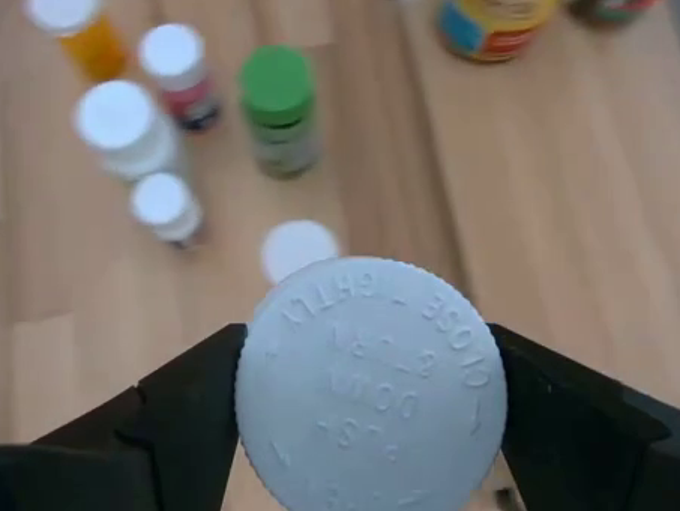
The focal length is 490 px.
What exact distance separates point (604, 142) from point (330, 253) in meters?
0.208

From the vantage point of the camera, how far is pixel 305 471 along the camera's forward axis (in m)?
0.082

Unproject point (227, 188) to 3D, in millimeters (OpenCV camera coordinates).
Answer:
(-85, -50, 365)

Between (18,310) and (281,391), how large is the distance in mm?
331

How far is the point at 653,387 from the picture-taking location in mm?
300

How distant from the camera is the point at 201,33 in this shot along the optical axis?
15.56 inches

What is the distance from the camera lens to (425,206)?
0.371 m

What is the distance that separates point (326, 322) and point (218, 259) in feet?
0.914

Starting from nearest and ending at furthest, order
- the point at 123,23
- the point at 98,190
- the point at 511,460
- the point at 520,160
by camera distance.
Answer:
the point at 511,460 → the point at 520,160 → the point at 98,190 → the point at 123,23

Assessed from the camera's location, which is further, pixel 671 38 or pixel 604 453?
pixel 671 38

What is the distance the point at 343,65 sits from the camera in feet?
1.296

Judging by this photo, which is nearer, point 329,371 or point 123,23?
point 329,371

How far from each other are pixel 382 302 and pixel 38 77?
0.409 m

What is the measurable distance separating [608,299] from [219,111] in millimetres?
305

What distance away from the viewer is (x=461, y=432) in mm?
84

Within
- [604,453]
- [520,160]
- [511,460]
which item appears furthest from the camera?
[520,160]

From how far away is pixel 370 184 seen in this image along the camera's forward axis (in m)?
0.372

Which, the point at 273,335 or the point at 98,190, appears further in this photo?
the point at 98,190

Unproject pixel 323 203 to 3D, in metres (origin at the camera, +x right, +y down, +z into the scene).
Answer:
(-0.013, -0.039, 0.366)

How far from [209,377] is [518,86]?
1.101 feet

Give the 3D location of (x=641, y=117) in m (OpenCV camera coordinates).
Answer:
(0.210, -0.096, 0.345)

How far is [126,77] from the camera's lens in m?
0.382

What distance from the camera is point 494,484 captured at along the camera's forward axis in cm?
32.4
